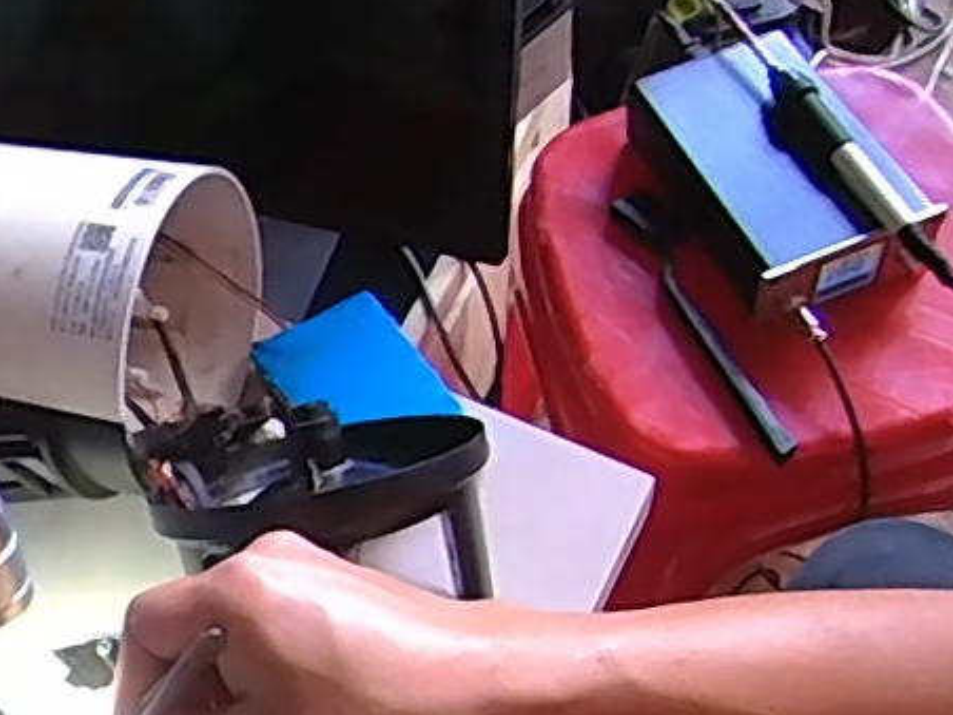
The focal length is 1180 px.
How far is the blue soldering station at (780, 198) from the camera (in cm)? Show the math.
Endpoints: (703, 55), (872, 284)
True span ≈ 15.3 cm
Span in pixels = sqrt((872 - 703)^2 + (284 - 55)^2) = 285 px
Distance = focal length * true span / span in pixels = 1180 * 15.3 / 285 = 63.3 cm
